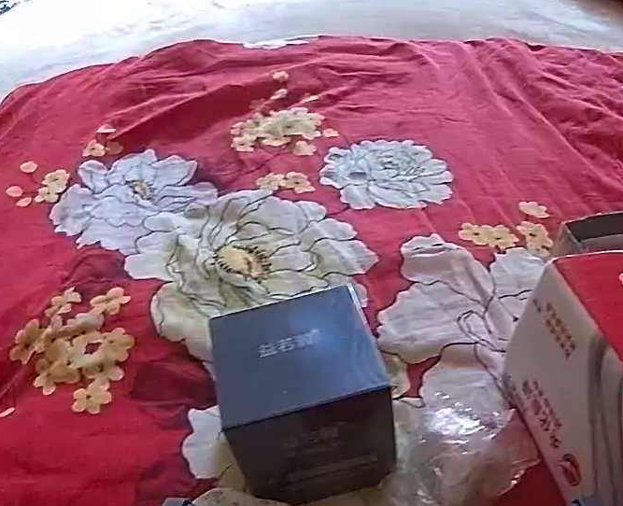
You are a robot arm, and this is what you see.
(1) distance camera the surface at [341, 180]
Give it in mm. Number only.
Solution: 463
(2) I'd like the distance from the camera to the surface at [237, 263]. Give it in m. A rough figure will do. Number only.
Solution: 0.38
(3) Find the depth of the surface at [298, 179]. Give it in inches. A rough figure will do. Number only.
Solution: 18
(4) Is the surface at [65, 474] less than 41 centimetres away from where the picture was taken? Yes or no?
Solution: yes
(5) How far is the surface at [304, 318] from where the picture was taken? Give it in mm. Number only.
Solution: 272
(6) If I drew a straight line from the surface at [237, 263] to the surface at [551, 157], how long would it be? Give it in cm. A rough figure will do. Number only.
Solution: 30
